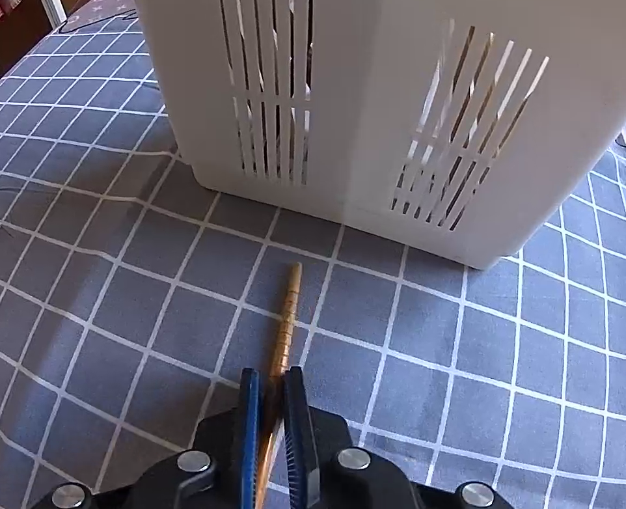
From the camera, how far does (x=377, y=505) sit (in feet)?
0.203

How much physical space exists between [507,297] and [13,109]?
0.299m

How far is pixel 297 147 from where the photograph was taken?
124mm

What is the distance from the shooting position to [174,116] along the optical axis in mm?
128

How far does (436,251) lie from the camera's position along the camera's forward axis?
15.0 centimetres

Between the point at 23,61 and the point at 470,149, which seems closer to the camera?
the point at 470,149

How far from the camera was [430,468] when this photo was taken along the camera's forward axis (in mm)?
116

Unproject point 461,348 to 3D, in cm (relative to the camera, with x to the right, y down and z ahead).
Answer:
(5.5, 3.3, 13.8)

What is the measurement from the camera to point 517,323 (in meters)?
0.144

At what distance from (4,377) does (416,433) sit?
0.515 ft

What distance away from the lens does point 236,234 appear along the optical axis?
0.155 meters

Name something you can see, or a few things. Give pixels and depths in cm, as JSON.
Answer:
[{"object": "caddy", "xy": [399, 54], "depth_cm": 8.4}, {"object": "cloth", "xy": [8, 314], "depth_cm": 13.0}]

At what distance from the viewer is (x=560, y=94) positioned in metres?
0.075

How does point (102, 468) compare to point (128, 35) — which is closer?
point (102, 468)

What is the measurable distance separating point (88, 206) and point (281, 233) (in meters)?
0.088

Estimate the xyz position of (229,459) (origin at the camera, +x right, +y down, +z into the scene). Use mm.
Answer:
(-18, 45, 79)

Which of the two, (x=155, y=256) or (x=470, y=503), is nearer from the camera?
(x=470, y=503)

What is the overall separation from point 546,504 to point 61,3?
1334 millimetres
